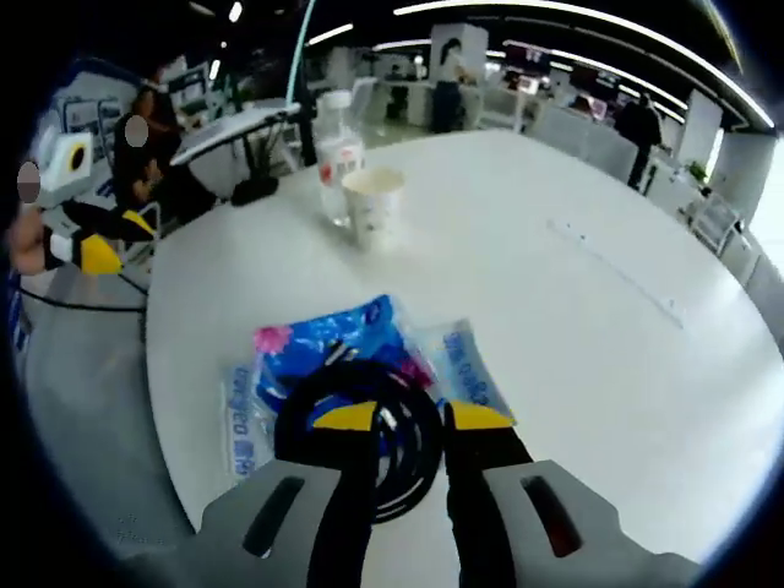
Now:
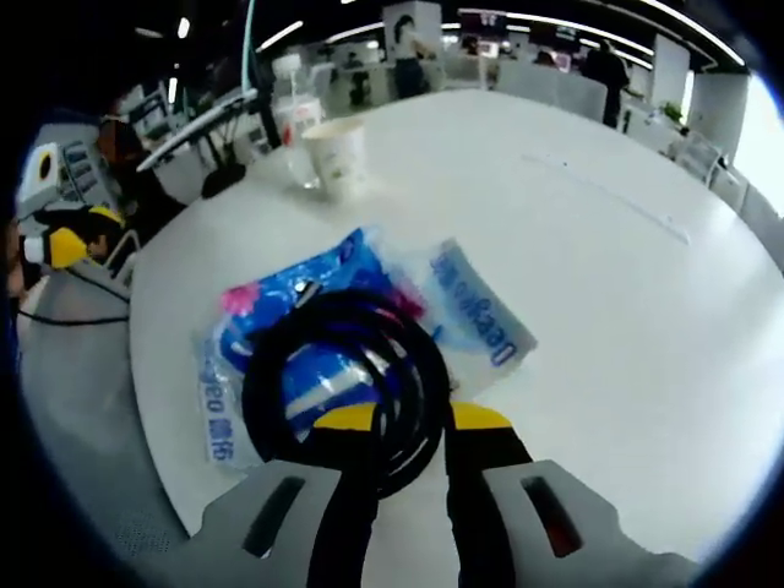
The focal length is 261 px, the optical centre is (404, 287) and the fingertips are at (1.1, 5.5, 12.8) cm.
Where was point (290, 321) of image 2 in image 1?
[320, 376]
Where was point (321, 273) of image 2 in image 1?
[347, 332]
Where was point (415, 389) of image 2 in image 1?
[415, 442]
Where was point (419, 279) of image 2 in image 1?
[432, 354]
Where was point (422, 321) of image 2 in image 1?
[429, 390]
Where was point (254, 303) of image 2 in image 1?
[284, 346]
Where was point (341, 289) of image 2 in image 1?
[365, 358]
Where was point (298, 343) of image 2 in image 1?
[324, 394]
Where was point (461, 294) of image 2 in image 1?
[465, 372]
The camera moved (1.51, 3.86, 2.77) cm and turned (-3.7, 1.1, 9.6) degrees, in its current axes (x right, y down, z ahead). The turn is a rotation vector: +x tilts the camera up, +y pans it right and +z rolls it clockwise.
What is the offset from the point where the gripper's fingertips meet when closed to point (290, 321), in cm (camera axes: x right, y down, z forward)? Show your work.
Same point in image 1: (320, 376)
Lens distortion: too large to triangulate
Depth by eye: about 13.4 cm
Right of the camera: about -6.3 cm
Down from the camera: about 1.9 cm
From the fingertips = (right, down, depth) - fingertips = (-6.3, 1.9, 13.4) - (1.1, 5.5, 12.8) = (-7.4, -3.6, 0.6) cm
Between the fingers? no
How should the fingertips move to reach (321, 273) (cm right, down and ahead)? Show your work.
Same point in image 1: (347, 332)
Lens distortion: small
With the camera's turn undone = (347, 332) rotated by (3.7, -1.1, -9.6) degrees = (349, 324)
Disparity in y = 324 - 273 = 51 px
Pixels from centre = 324 - 287 = 37 px
Depth = (focal length * move down - pixels from centre * move ahead) / disparity = (261 * 3.86 - 37 * 2.77) / 51 = (1007.46 - 102.49) / 51 = 904.97 / 51 = 17.7 cm
Right of the camera = (x - centre x) * depth / focal length = (321 - 404) * 17.7 / 261 = -5.6 cm
Down from the camera = (y - centre y) * depth / focal length = (273 - 287) * 17.7 / 261 = -0.9 cm
From the fingertips = (right, down, depth) - fingertips = (-5.6, -0.9, 17.7) - (1.1, 5.5, 12.8) = (-6.7, -6.4, 4.9) cm
Between the fingers? no
